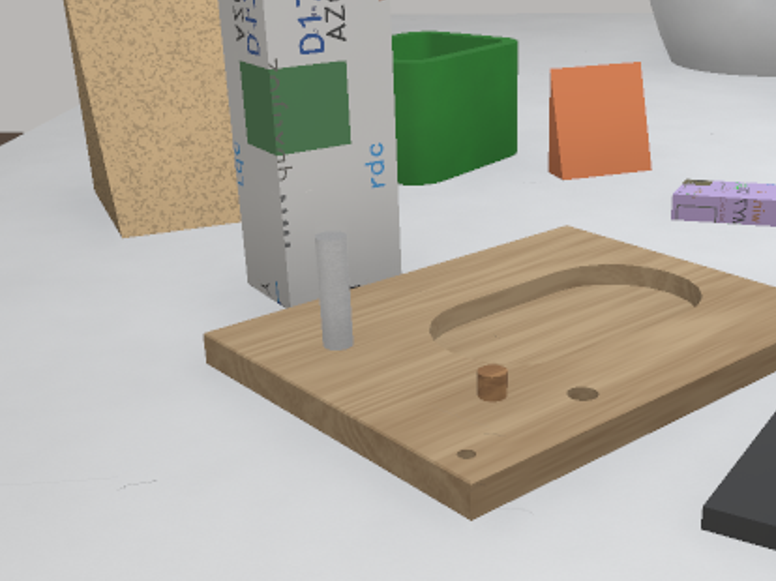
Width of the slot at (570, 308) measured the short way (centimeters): 5 cm
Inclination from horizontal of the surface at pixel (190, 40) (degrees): 51°
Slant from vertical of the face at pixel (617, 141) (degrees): 19°
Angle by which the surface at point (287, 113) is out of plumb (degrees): 0°
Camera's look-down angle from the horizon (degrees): 20°
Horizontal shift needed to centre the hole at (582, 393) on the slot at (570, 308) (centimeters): 6 cm
